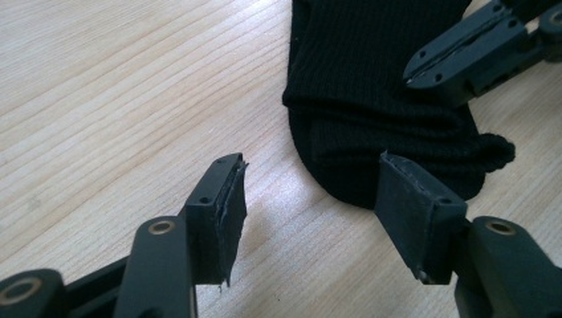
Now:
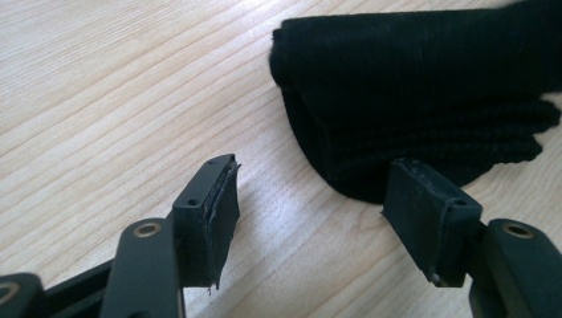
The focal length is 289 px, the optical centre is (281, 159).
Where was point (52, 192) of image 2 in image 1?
[77, 141]
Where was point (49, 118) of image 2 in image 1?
[72, 85]
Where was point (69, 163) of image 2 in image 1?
[90, 119]
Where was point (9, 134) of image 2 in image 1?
[40, 98]
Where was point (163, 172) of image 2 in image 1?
[168, 124]
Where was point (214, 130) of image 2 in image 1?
[209, 91]
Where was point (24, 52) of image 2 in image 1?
[49, 34]
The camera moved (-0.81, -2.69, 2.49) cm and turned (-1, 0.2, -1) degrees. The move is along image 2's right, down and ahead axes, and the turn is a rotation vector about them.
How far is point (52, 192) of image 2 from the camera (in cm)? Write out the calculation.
In image 1: (77, 141)
Lens distortion: small
With the camera's turn undone = (77, 141) rotated by (1, -0.2, 1) degrees = (76, 132)
Shift in y = 132 − 192 = -60 px
Pixels from centre = 132 − 159 = -27 px
Depth = (focal length × move down − pixels from centre × move ahead) / shift = (289 × (-2.69) − (-27) × 2.49) / (-60) = (-777.41 − (-67.23)) / (-60) = -710.18 / (-60) = 11.8 cm
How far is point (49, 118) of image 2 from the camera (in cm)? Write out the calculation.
In image 1: (72, 85)
Lens distortion: small
With the camera's turn undone = (72, 85) rotated by (1, -0.2, 1) degrees = (71, 76)
Shift in y = 76 − 118 = -42 px
Pixels from centre = 76 − 159 = -83 px
Depth = (focal length × move down − pixels from centre × move ahead) / shift = (289 × (-2.69) − (-83) × 2.49) / (-42) = (-777.41 − (-206.67)) / (-42) = -570.74 / (-42) = 13.6 cm
